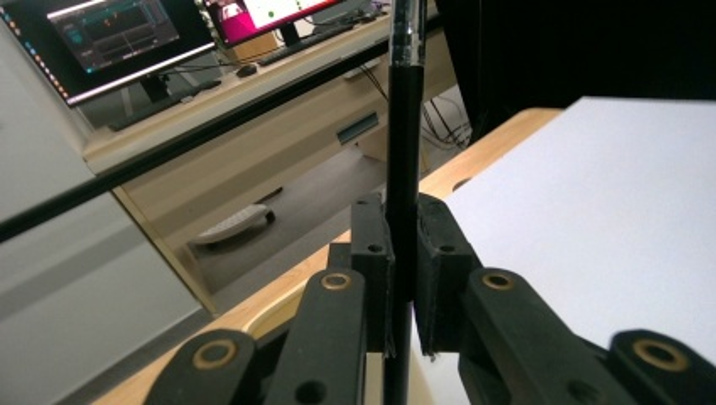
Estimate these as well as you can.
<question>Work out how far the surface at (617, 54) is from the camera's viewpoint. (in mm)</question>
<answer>1141 millimeters.</answer>
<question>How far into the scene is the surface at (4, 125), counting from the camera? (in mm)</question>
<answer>973 millimeters.</answer>
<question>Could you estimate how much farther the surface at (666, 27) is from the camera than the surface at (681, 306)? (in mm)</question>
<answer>711 millimeters.</answer>
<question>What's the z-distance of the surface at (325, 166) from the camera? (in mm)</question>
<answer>2393 millimeters.</answer>
